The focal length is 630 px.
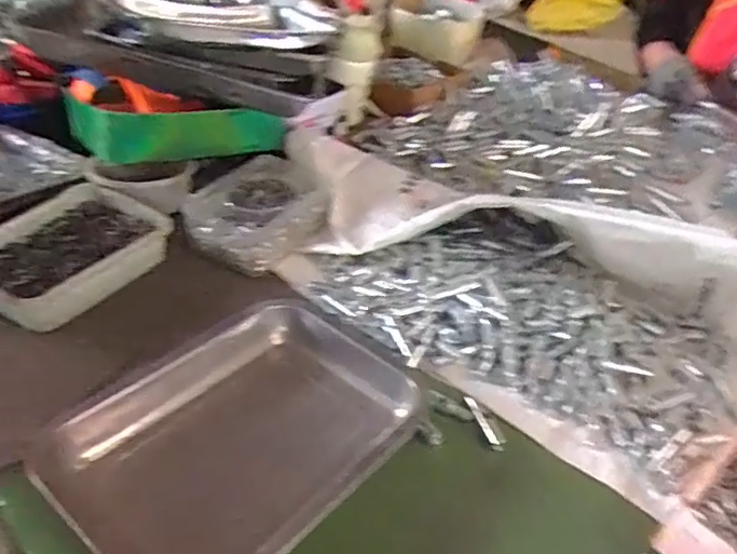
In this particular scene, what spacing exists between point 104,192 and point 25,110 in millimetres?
218

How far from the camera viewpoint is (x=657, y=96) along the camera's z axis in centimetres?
117.0

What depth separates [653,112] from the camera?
106.9 cm

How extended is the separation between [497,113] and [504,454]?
686 mm

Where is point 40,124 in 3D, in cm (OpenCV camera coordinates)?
(-41.5, -19.2, 80.2)

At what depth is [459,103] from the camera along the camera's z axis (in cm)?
101.3

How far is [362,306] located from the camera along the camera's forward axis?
0.61m

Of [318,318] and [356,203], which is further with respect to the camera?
[356,203]

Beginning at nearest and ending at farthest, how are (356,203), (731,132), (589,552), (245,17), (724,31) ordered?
(589,552)
(356,203)
(245,17)
(731,132)
(724,31)

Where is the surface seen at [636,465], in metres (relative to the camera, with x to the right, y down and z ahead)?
(0.212, 0.150, 0.493)

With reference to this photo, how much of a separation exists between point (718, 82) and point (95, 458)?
1153 mm

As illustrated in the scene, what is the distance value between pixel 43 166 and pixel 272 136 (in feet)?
0.92

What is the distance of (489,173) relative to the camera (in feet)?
2.91

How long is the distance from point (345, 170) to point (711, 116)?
2.292 feet

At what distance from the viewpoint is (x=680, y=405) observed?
0.53m

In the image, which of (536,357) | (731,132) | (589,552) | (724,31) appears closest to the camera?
(589,552)

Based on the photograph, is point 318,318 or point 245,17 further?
point 245,17

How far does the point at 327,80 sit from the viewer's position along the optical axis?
0.88 meters

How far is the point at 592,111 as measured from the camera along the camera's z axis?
1.02 m

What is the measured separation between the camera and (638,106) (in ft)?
3.52

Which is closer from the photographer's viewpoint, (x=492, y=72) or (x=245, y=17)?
(x=245, y=17)

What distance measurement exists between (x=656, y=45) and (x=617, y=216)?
1.04m

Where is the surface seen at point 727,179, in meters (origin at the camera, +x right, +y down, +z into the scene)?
(0.516, -0.139, 0.906)
